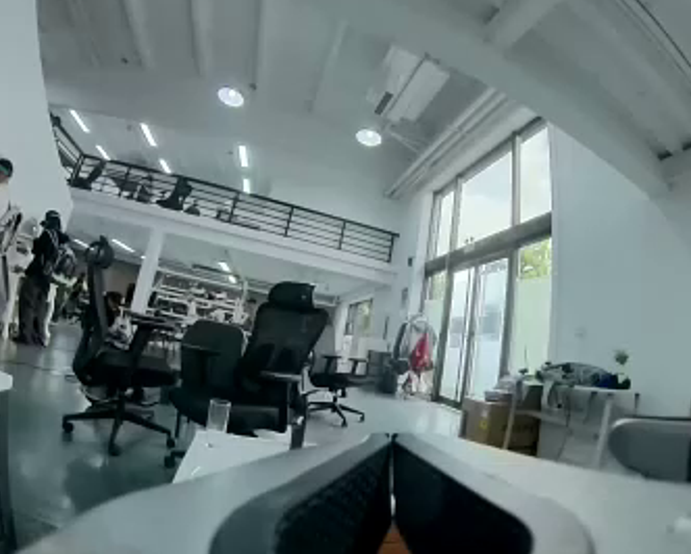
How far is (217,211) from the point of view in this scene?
6296mm

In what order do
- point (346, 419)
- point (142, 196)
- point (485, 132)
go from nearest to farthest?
point (346, 419)
point (485, 132)
point (142, 196)

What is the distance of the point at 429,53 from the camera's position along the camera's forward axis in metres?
1.39

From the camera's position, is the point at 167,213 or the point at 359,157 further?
the point at 359,157

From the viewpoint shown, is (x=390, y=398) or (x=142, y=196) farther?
(x=142, y=196)

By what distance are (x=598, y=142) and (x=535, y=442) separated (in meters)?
2.59

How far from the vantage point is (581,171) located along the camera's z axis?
2631 millimetres

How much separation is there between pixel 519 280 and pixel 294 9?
5.59 m

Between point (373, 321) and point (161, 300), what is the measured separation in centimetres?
466.1

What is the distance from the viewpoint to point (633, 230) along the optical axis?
6.607ft

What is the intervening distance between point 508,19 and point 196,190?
268.95 inches

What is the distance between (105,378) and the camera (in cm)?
145.4

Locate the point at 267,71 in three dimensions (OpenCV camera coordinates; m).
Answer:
(-1.689, -4.188, 5.793)

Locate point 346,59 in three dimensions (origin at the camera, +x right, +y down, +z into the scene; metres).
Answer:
(-0.069, -3.978, 5.102)

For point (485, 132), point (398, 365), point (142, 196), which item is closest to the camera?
point (485, 132)

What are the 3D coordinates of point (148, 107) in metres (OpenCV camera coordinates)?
(-4.402, -3.683, 5.991)

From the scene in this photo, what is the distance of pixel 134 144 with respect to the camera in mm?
6456

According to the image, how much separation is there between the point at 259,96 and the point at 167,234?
3.62 m

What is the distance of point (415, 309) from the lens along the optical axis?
6.07 meters

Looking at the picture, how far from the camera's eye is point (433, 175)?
6.08 metres

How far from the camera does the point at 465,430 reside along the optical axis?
266.1cm

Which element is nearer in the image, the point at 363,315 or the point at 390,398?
the point at 390,398

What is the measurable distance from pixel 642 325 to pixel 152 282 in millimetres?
7479
